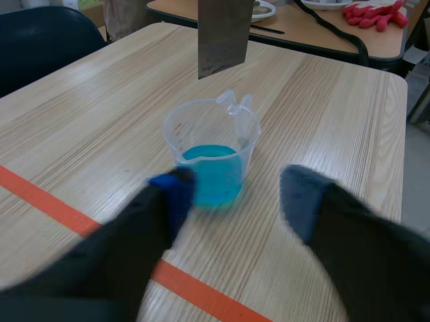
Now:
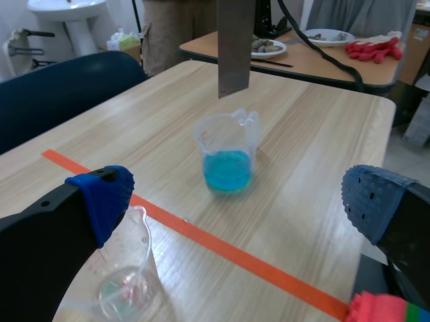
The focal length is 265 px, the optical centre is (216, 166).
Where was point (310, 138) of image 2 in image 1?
[314, 126]
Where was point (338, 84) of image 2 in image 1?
[338, 56]
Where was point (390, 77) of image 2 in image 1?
[398, 49]
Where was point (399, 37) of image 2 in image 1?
[403, 0]
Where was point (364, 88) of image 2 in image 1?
[369, 61]
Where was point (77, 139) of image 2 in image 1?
[6, 128]
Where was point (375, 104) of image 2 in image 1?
[384, 82]
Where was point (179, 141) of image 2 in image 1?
[145, 131]
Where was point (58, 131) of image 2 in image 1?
out of view
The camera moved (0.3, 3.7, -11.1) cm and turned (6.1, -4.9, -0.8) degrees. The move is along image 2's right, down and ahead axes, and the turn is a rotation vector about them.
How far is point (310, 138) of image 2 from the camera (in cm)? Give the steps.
In image 1: (314, 126)
Lens distortion: small
With the camera's turn undone = (314, 126) rotated by (-6.1, 4.9, 0.8) degrees = (340, 155)
Parallax in x = 340 − 310 = 30 px
Pixels from centre = 340 − 216 = 124 px
Depth = (focal length × move right − pixels from centre × move ahead) ÷ parallax = (265 × 0.3 − 124 × (-11.1)) ÷ 30 = (79.5 − (-1376.4)) ÷ 30 = 1455.9 ÷ 30 = 48.5 cm
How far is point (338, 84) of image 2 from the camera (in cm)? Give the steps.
In image 1: (338, 56)
Lens distortion: small
With the camera's turn undone = (338, 56) rotated by (-6.1, 4.9, 0.8) degrees = (363, 86)
Parallax in x = 363 − 338 = 25 px
Pixels from centre = 363 − 216 = 147 px
Depth = (focal length × move right − pixels from centre × move ahead) ÷ parallax = (265 × 0.3 − 147 × (-11.1)) ÷ 25 = (79.5 − (-1631.7)) ÷ 25 = 1711.2 ÷ 25 = 68.4 cm
